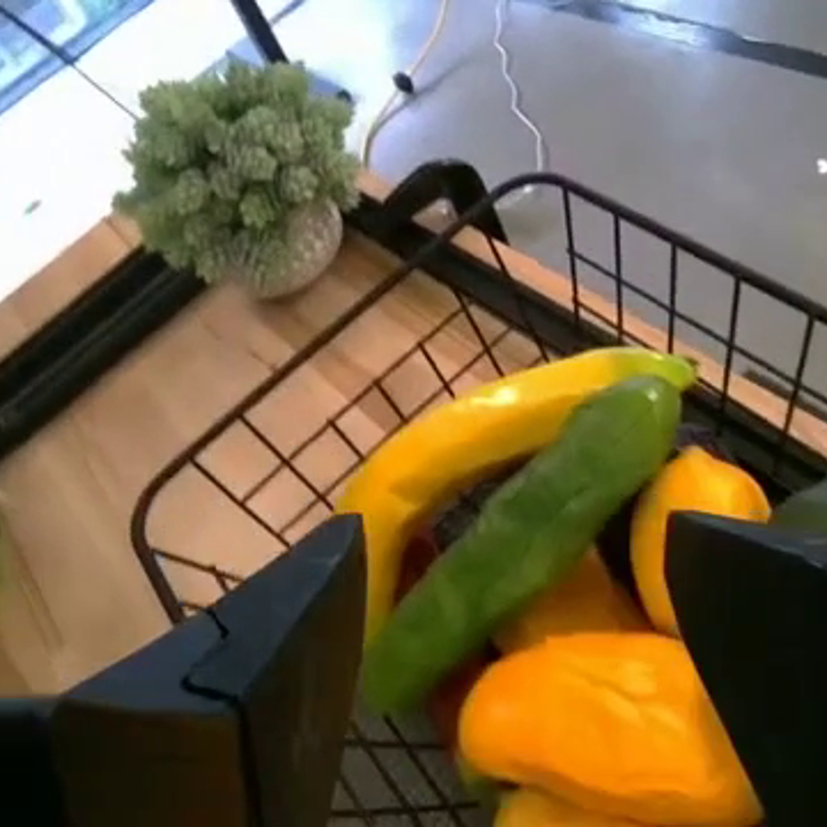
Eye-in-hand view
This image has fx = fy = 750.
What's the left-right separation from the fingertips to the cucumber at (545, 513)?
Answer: Around 2.1 cm right.
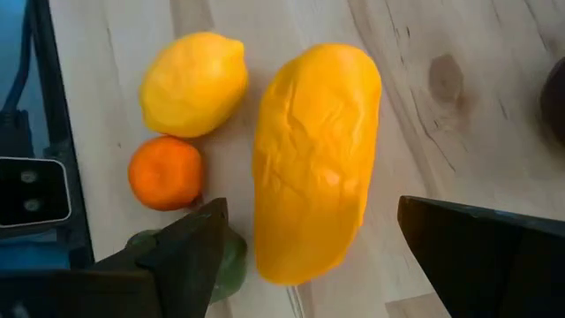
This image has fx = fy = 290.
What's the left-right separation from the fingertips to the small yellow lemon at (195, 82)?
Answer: Around 5.7 cm left.
